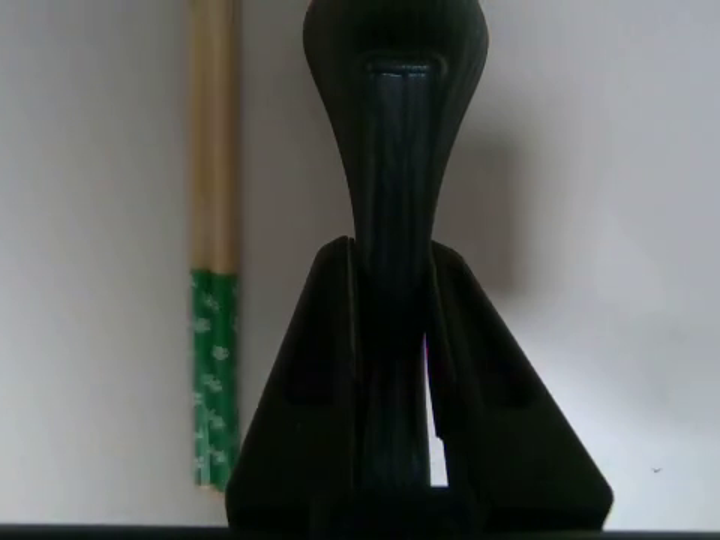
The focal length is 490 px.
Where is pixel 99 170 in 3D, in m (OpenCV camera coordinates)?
(-0.084, -0.032, 0.156)

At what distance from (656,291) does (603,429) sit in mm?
52

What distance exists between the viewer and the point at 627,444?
0.577 ft

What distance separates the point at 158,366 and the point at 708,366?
7.55 inches

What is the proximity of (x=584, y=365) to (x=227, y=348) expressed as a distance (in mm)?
122

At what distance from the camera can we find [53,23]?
0.470 ft

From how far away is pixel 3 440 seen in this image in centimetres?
17.5

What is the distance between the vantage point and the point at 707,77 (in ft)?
0.50

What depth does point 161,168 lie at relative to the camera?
0.518 feet

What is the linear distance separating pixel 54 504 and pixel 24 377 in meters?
0.05

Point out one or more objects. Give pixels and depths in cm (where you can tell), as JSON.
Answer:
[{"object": "utensil", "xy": [390, 90]}, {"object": "chopsticks", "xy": [212, 225], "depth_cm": 15.6}]

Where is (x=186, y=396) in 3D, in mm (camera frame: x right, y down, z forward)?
(-61, 45, 172)

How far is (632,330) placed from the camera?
169 mm

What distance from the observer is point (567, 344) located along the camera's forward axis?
0.557 ft

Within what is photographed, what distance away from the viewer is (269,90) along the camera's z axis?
0.15m
